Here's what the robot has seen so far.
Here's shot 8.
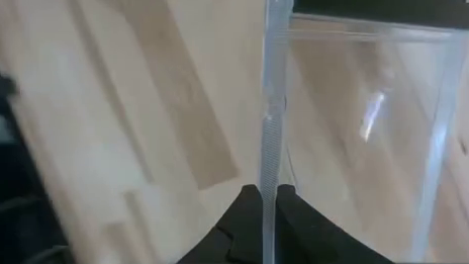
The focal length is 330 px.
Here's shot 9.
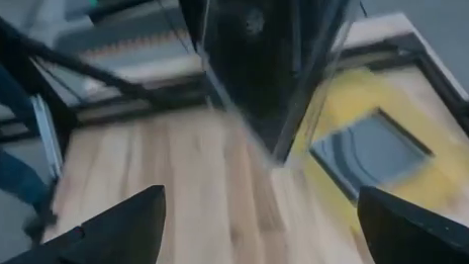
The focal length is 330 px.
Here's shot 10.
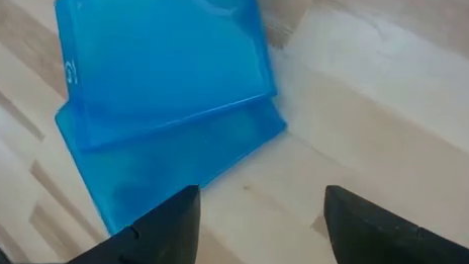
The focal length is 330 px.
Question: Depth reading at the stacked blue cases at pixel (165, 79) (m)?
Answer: 0.236m

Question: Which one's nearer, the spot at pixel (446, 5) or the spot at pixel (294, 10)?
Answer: The spot at pixel (446, 5)

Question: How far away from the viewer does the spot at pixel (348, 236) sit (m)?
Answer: 0.087m

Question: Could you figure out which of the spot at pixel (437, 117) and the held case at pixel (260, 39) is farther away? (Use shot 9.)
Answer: The spot at pixel (437, 117)

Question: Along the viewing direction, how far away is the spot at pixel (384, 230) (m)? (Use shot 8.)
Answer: 0.280m

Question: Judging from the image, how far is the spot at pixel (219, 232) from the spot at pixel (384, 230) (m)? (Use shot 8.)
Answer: 0.256m

